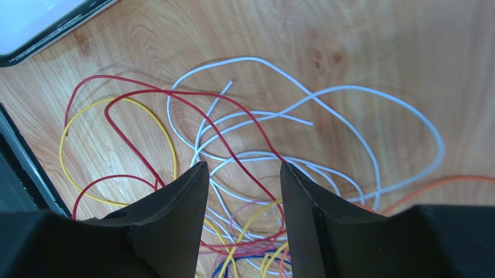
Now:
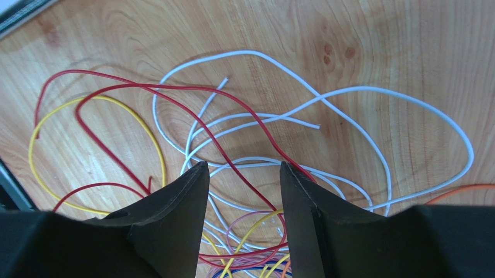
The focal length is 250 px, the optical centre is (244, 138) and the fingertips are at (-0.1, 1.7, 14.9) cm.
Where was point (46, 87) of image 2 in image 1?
[76, 90]
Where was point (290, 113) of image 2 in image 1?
[286, 110]
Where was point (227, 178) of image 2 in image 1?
[231, 171]
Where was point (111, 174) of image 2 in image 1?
[128, 168]
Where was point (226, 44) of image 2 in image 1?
[231, 51]
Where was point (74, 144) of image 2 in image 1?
[97, 141]
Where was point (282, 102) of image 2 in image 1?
[280, 101]
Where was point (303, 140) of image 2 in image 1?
[299, 135]
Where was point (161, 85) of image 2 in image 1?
[175, 87]
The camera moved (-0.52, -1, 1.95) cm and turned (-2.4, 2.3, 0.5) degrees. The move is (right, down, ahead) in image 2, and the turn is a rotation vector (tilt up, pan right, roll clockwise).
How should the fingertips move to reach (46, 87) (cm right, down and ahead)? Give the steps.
In image 1: (76, 90)
Lens distortion: small
Without the rotation = (76, 90) rotated by (2.4, -2.3, -0.5) degrees = (59, 79)
Shift in x = 59 - 46 = 13 px
Pixels from centre = 59 - 244 = -185 px
Depth = (focal length × move right - pixels from centre × move ahead) / shift = (250 × (-0.52) - (-185) × 1.95) / 13 = (-130 - (-360.75)) / 13 = 230.75 / 13 = 17.8 cm
Right of the camera ≈ -14.3 cm
Down from the camera ≈ -3.7 cm
Offset = (right, down, depth) - fingertips = (-14.3, -3.7, 17.8) - (-0.1, 1.7, 14.9) = (-14.2, -5.4, 2.9) cm
Would the fingertips close on that exact spot? no
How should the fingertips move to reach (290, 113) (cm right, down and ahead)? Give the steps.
In image 1: (286, 110)
Lens distortion: small
Without the rotation = (286, 110) rotated by (2.4, -2.3, -0.5) degrees = (276, 99)
Shift in x = 276 - 290 = -14 px
Pixels from centre = 276 - 244 = 32 px
Depth = (focal length × move right - pixels from centre × move ahead) / shift = (250 × (-0.52) - 32 × 1.95) / (-14) = (-130 - 62.4) / (-14) = -192.4 / (-14) = 13.7 cm
Right of the camera = (x - centre x) × depth / focal length = (290 - 244) × 13.7 / 250 = 2.5 cm
Down from the camera = (y - centre y) × depth / focal length = (113 - 138) × 13.7 / 250 = -1.4 cm
Offset = (right, down, depth) - fingertips = (2.5, -1.4, 13.7) - (-0.1, 1.7, 14.9) = (2.6, -3.1, -1.2) cm
Would the fingertips close on that exact spot? no
